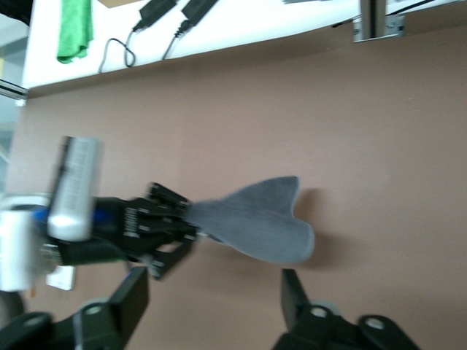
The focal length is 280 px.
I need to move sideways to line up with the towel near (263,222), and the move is 51 mm to the right.
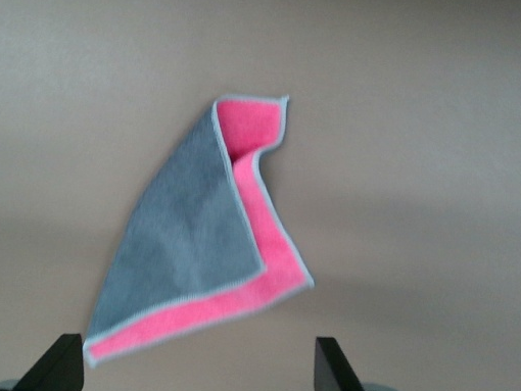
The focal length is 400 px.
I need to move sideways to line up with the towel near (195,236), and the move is 17 mm to the left.
